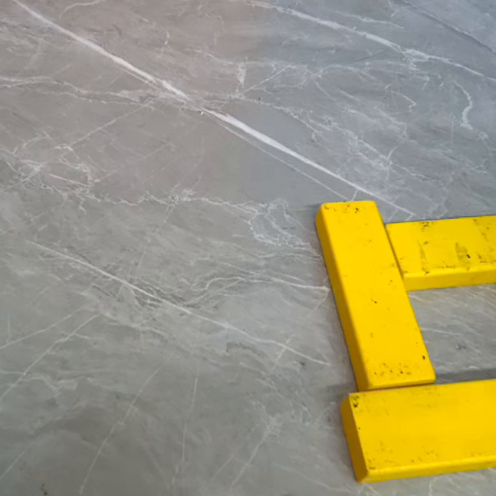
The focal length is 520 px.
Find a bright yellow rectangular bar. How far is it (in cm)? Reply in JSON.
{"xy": [461, 251], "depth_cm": 25.0}
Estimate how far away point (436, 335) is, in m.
0.24
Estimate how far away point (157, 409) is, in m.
0.22
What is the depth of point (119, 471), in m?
0.20
